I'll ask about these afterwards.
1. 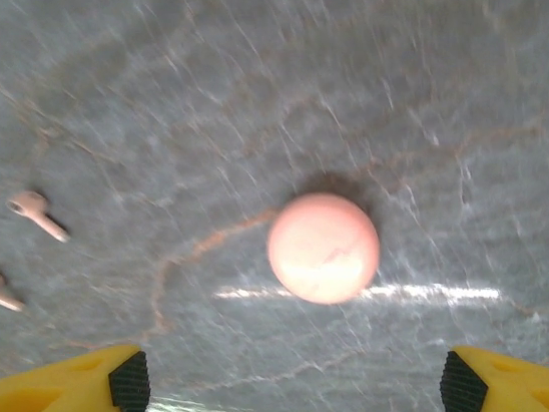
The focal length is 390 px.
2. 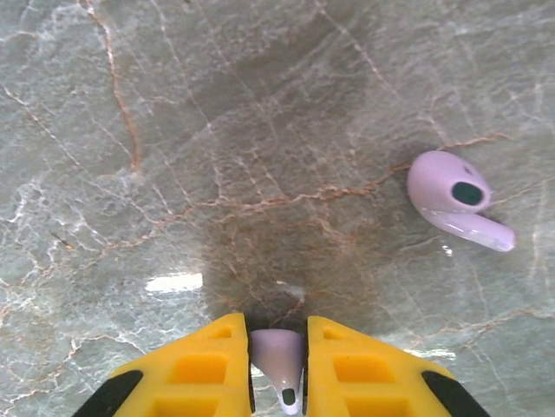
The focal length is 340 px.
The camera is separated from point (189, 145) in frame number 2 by 0.077 m.
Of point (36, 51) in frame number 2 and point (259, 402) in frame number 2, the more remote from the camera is point (259, 402) in frame number 2.
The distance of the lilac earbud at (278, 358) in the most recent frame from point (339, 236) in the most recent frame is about 0.035 m.
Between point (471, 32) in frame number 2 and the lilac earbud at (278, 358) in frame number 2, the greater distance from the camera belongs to the lilac earbud at (278, 358) in frame number 2.
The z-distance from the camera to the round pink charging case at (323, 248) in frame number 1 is 0.164 m.
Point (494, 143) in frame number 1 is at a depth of 0.152 m.
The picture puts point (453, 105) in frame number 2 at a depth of 0.071 m.
